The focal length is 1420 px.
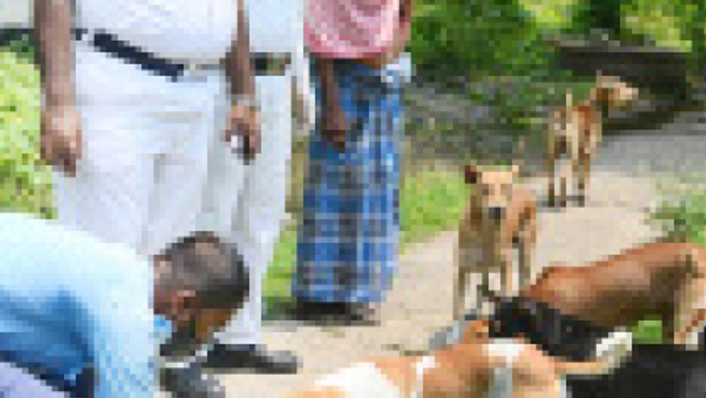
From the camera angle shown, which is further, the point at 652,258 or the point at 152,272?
the point at 652,258

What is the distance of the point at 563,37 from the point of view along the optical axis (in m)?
21.5

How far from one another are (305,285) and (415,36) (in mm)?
10220

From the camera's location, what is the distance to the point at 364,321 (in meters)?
7.49

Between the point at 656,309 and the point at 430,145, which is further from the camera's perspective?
the point at 430,145

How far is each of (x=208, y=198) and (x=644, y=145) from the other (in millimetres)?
8227

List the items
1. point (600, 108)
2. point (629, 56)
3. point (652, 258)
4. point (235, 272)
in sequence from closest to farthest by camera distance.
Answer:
point (235, 272) → point (652, 258) → point (600, 108) → point (629, 56)

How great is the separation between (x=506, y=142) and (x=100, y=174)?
8.35 meters

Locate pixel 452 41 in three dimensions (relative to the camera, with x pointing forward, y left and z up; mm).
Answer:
(16036, -1115, 1771)

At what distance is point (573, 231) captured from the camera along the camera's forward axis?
9.89 meters

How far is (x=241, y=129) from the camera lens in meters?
5.84

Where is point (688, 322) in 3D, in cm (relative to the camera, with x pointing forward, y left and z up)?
(606, -142, -52)

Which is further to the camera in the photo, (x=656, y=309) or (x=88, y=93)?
(x=656, y=309)

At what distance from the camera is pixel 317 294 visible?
24.1ft

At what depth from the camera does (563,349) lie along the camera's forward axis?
5123mm

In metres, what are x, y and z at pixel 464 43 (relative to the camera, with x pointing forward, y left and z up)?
(15.88, -1.24, 1.73)

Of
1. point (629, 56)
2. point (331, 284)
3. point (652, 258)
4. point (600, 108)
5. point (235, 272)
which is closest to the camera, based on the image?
point (235, 272)

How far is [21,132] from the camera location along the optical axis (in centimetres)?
909

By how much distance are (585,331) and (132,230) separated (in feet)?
5.64

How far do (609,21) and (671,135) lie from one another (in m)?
9.11

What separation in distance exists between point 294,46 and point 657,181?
508cm

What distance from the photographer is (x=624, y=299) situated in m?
6.13

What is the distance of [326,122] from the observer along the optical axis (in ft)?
23.1
